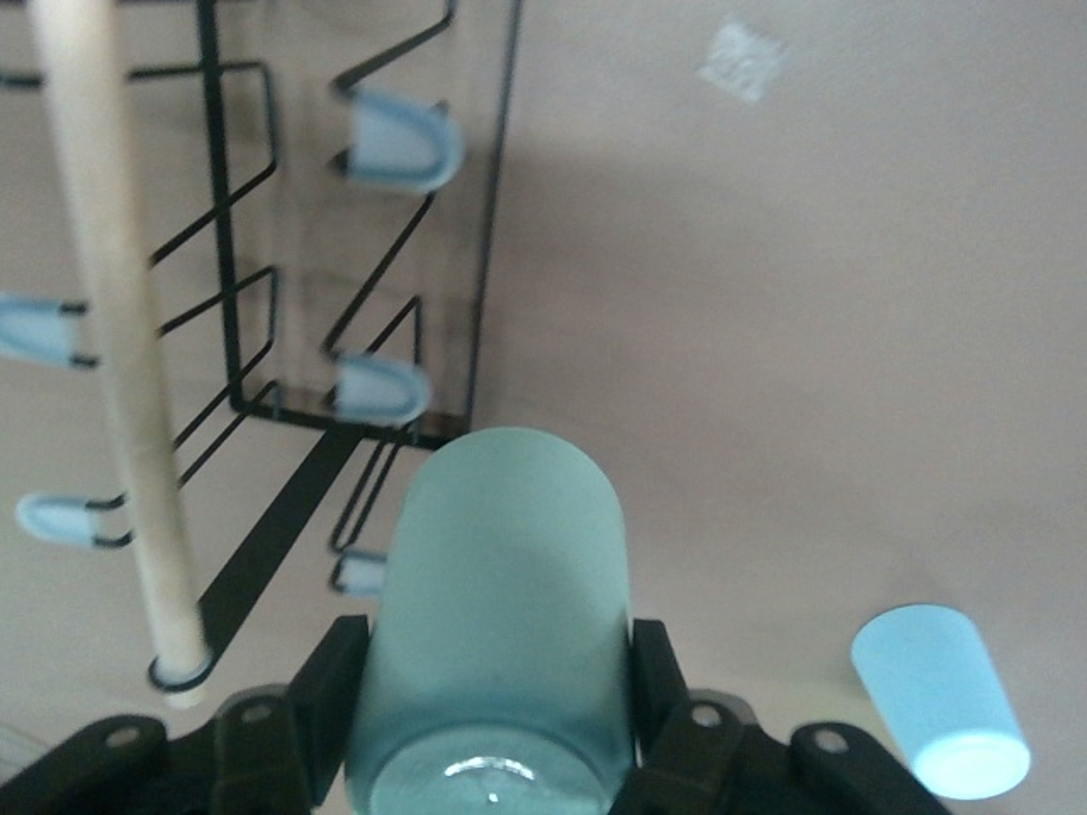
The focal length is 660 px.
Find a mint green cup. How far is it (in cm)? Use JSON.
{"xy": [489, 622], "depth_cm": 13.7}
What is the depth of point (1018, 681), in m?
0.422
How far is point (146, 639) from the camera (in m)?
0.474
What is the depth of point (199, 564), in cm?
43.2
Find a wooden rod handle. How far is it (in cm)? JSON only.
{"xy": [119, 338], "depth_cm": 15.6}
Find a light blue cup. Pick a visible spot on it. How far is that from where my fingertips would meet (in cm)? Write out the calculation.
Where the fingertips would meet: pixel (504, 649), depth ~ 16.4 cm
Light blue cup: pixel (938, 702), depth ~ 34.8 cm
Ahead = object depth - fingertip depth = 34.8 - 16.4 = 18.4 cm
Right of the fingertips ~ 22.0 cm
Down from the fingertips ~ 9.7 cm
Distance = sqrt(ahead**2 + right**2 + down**2) = sqrt(18.4**2 + 22.0**2 + 9.7**2) = 30.3 cm
